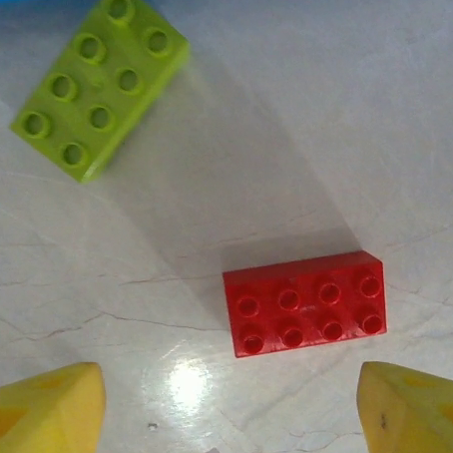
1. Which side of the image centre is crowded by the lime green lego at [125, 54], left or right?
(A) left (B) right
A
2. After a 90-degree clockwise rotation of the image, is the red lego at [324, 299] positioned above or below the lime green lego at [125, 54]?
(A) below (B) above
A
3. If a hook dragged the red lego at [324, 299] horizontally until it reached the nearer side edge of the picture, would it move left or right?
(A) right (B) left
A
